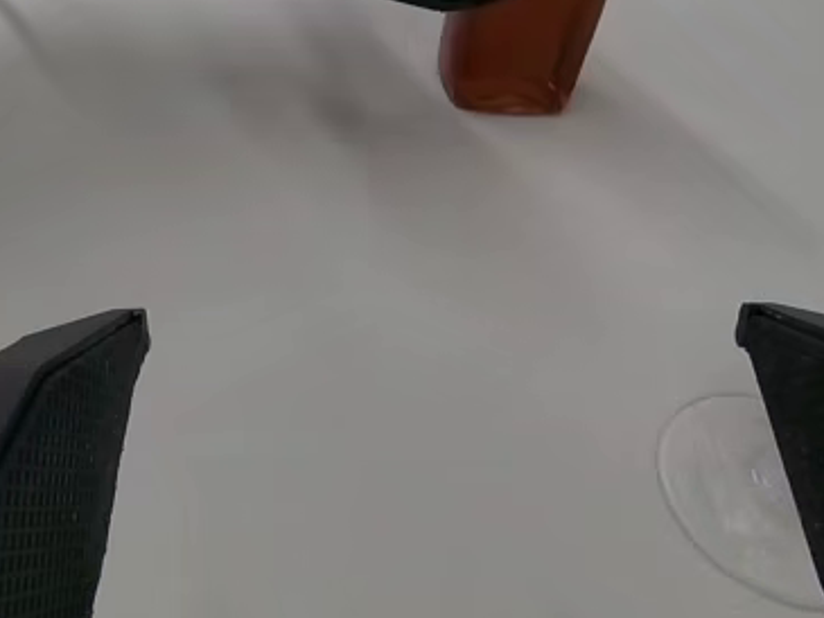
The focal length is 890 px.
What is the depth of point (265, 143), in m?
0.322
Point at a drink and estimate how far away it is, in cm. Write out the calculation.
Position in the image: (511, 59)
Opposite edges: (441, 48), (588, 48)
Apparent span = 588 - 441 = 147 px
Actual span ≈ 5.7 cm
Depth = focal length · actual span / apparent span = 890 · 5.7 / 147 = 34.5 cm
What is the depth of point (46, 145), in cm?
30.4
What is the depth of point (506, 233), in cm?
30.3
